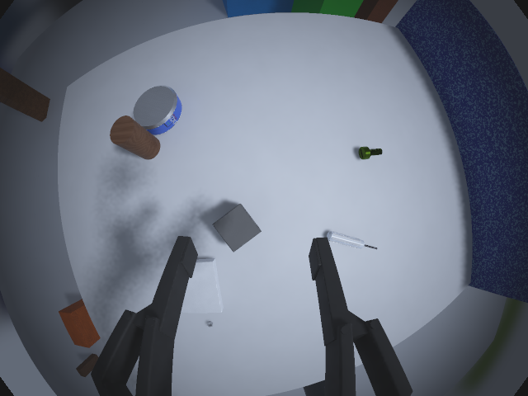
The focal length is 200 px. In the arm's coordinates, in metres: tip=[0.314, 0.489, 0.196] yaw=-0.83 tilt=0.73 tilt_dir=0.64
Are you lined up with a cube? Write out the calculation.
Cube: pixel (237, 228)
Going straight down, the gripper lands at: (250, 228)
Gap right in the image ≈ -0.018 m
Gap up in the image ≈ 0.001 m
Image right, in the arm's axes = (cos(yaw), sin(yaw)) = (cos(-0.83), sin(-0.83)) = (0.675, -0.738)
Image up, in the arm's axes = (-sin(yaw), cos(yaw)) = (0.738, 0.675)
Move = gap right × image right + gap up × image up = -0.018 × (0.675, -0.738) + 0.001 × (0.738, 0.675) = (-0.011, 0.014) m
Goal = tip + move = (0.314, 0.489) + (-0.011, 0.014) = (0.303, 0.503) m
Distance to move = √((-0.011)² + 0.014²) = 0.018 m
Lined up (within 0.02 m)? 0.018 < 0.02, so yes
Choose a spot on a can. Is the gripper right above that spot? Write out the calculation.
Can: pixel (157, 110)
Going straight down, the gripper lands at: (250, 228)
Gap right in the image ≈ -0.151 m
Gap up in the image ≈ 0.180 m
Image right, in the arm's axes = (cos(yaw), sin(yaw)) = (cos(-0.83), sin(-0.83)) = (0.675, -0.738)
Image up, in the arm's axes = (-sin(yaw), cos(yaw)) = (0.738, 0.675)
Move = gap right × image right + gap up × image up = -0.151 × (0.675, -0.738) + 0.180 × (0.738, 0.675) = (0.031, 0.233) m
Goal = tip + move = (0.314, 0.489) + (0.031, 0.233) = (0.345, 0.722) m
Distance to move = √(0.031² + 0.233²) = 0.235 m
Lined up (within 0.02 m)? 0.235 ≥ 0.02, so no
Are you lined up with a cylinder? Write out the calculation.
Cylinder: pixel (134, 138)
Going straight down, the gripper lands at: (250, 228)
Gap right in the image ≈ -0.157 m
Gap up in the image ≈ 0.118 m
Image right, in the arm's axes = (cos(yaw), sin(yaw)) = (cos(-0.83), sin(-0.83)) = (0.675, -0.738)
Image up, in the arm's axes = (-sin(yaw), cos(yaw)) = (0.738, 0.675)
Move = gap right × image right + gap up × image up = -0.157 × (0.675, -0.738) + 0.118 × (0.738, 0.675) = (-0.019, 0.196) m
Goal = tip + move = (0.314, 0.489) + (-0.019, 0.196) = (0.295, 0.685) m
Distance to move = √((-0.019)² + 0.196²) = 0.197 m
Lined up (within 0.02 m)? 0.197 ≥ 0.02, so no
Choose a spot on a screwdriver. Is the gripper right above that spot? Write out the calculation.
Screwdriver: pixel (346, 240)
Going straight down, the gripper lands at: (250, 228)
Gap right in the image ≈ 0.151 m
Gap up in the image ≈ -0.027 m
Image right, in the arm's axes = (cos(yaw), sin(yaw)) = (cos(-0.83), sin(-0.83)) = (0.675, -0.738)
Image up, in the arm's axes = (-sin(yaw), cos(yaw)) = (0.738, 0.675)
Move = gap right × image right + gap up × image up = 0.151 × (0.675, -0.738) + (-0.027) × (0.738, 0.675) = (0.082, -0.130) m
Goal = tip + move = (0.314, 0.489) + (0.082, -0.130) = (0.396, 0.359) m
Distance to move = √(0.082² + (-0.130)²) = 0.154 m
Lined up (within 0.02 m)? 0.154 ≥ 0.02, so no
